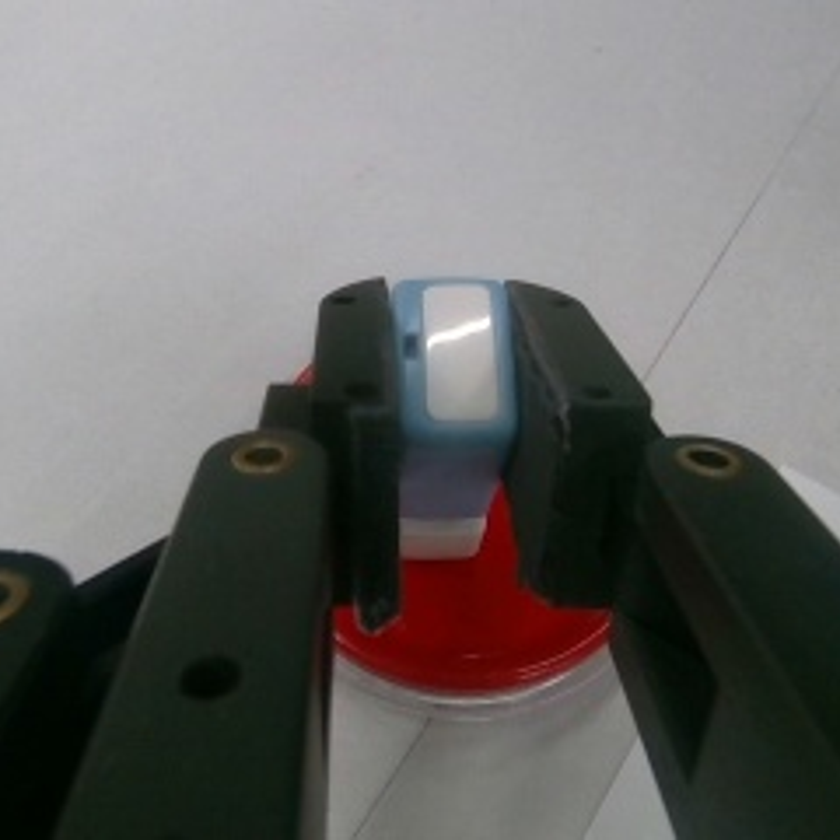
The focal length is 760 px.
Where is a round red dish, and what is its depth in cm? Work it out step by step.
Position in the image: (474, 621)
Edges: (421, 562), (516, 688)
Apparent size = √((516 - 421)² + (688 - 562)²) = 158 px
True size ≈ 2.6 cm
Distance from the camera = focal length × true size / apparent size = 760 × 2.6 / 158 = 12.5 cm
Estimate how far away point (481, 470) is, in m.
0.103
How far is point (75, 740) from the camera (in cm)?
6.3
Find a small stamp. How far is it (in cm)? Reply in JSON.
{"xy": [449, 397], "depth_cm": 9.9}
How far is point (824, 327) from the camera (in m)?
0.172
